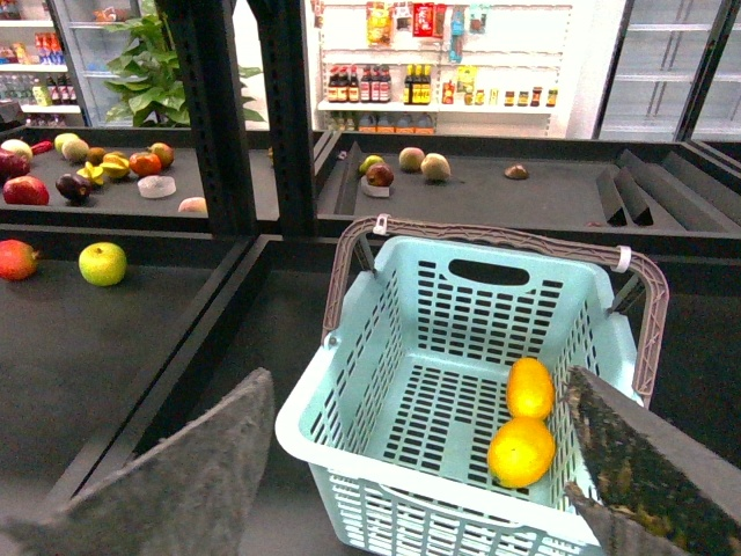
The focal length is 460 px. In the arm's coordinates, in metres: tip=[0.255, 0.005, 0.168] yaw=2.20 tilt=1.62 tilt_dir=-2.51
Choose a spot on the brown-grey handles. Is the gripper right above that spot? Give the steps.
Brown-grey handles: at (498, 240)
Going straight down, the gripper lands: below the image
Gap right in the image: about 0.104 m
Gap up in the image: about 0.292 m
Image right, in the arm's axes = (cos(yaw), sin(yaw)) = (cos(2.20), sin(2.20)) = (-0.589, 0.808)
Image up, in the arm's axes = (-sin(yaw), cos(yaw)) = (-0.808, -0.589)
Move = gap right * image right + gap up * image up = 0.104 * (-0.589, 0.808) + 0.292 * (-0.808, -0.589) = (-0.297, -0.088) m
New position = tip + move = (0.255, 0.005) + (-0.297, -0.088) = (-0.042, -0.083) m
Distance to move = sqrt((-0.297)^2 + (-0.088)^2) = 0.310 m
Lined up (within 0.02 m)? 0.310 >= 0.02, so no
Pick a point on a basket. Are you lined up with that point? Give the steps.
Basket: at (349, 381)
Going straight down, the gripper lands: below the image
Gap right in the image: about -0.024 m
Gap up in the image: about 0.305 m
Image right, in the arm's axes = (cos(yaw), sin(yaw)) = (cos(2.20), sin(2.20)) = (-0.589, 0.808)
Image up, in the arm's axes = (-sin(yaw), cos(yaw)) = (-0.808, -0.589)
Move = gap right * image right + gap up * image up = -0.024 * (-0.589, 0.808) + 0.305 * (-0.808, -0.589) = (-0.232, -0.199) m
New position = tip + move = (0.255, 0.005) + (-0.232, -0.199) = (0.023, -0.194) m
Distance to move = sqrt((-0.232)^2 + (-0.199)^2) = 0.306 m
Lined up (within 0.02 m)? 0.306 >= 0.02, so no
